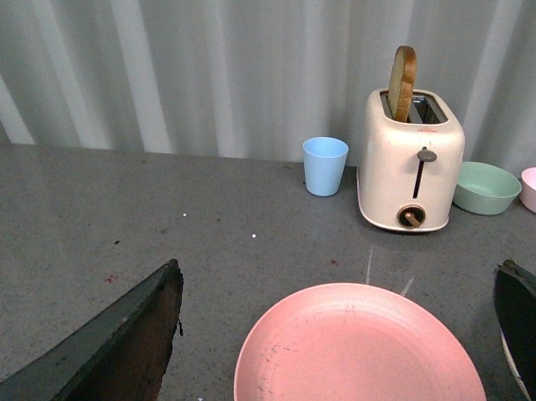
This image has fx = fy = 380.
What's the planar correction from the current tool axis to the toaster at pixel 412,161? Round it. right by 5 in; down by 6 in
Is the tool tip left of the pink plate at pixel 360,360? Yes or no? yes
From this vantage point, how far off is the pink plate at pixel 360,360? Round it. 15 in
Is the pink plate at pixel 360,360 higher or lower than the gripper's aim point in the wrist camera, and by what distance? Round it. down by 11 in
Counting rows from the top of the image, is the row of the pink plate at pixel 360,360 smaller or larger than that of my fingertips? larger
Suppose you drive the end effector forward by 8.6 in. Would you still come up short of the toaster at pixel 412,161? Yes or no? yes
